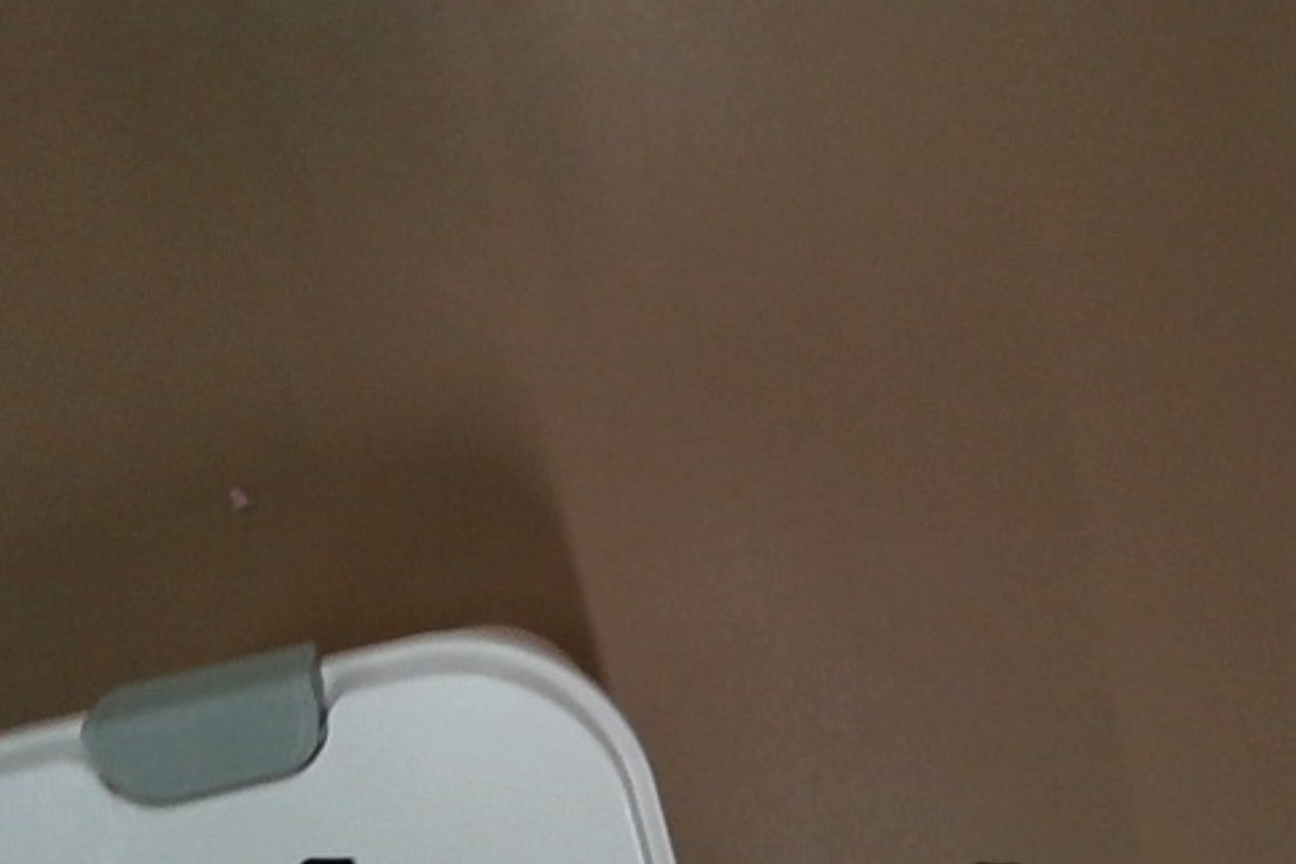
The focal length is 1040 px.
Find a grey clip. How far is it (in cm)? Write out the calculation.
Pixel: (205, 723)
Edge pixels: (86, 761), (323, 703)
Size in pixels = √((323 - 86)² + (761 - 703)²) = 244 px
True size ≈ 6.6 cm
Depth = focal length × true size / size in pixels = 1040 × 6.6 / 244 = 28.1 cm
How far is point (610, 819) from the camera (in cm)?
31.0
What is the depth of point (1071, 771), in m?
0.487
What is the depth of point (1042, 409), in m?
0.465
